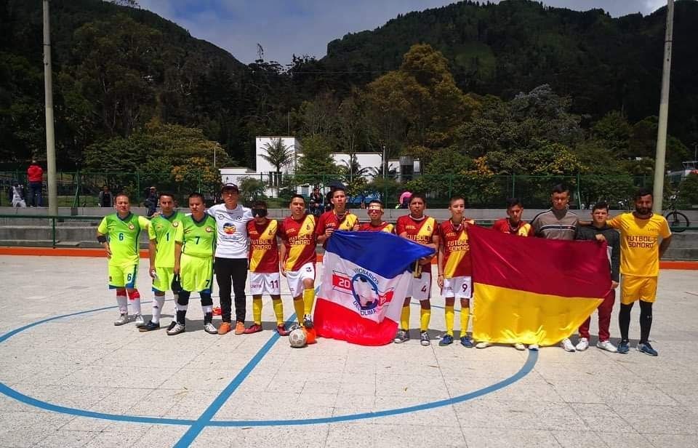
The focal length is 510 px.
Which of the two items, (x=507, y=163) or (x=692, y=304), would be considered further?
(x=507, y=163)

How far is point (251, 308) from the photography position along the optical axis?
29.8 ft

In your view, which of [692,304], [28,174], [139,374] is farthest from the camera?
[28,174]

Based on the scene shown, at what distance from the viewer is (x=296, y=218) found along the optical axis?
274 inches

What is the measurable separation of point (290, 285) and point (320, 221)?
0.97 m

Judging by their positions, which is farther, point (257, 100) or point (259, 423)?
point (257, 100)

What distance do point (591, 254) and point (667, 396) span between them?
201 cm

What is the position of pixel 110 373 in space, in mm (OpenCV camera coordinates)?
(-2617, 1642, 5621)

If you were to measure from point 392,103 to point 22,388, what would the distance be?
4075 centimetres

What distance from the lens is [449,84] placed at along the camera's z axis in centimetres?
4378

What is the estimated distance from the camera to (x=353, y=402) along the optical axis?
4836mm

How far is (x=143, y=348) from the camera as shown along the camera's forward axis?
21.4ft

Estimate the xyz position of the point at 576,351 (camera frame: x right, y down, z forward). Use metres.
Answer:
(2.92, 1.63, 6.55)

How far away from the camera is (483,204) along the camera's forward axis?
75.7 ft

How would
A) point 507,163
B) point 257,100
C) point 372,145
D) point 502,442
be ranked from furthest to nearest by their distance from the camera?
1. point 257,100
2. point 372,145
3. point 507,163
4. point 502,442

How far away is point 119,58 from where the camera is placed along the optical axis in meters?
49.6

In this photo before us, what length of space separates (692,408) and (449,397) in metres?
2.26

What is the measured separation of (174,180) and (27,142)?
1958cm

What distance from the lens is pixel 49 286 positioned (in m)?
10.9

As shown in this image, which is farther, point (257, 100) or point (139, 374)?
point (257, 100)

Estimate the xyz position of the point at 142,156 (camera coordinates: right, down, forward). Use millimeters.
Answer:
(-14359, -4736, 35625)

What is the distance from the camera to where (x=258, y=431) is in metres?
4.22

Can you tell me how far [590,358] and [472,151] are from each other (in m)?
26.4
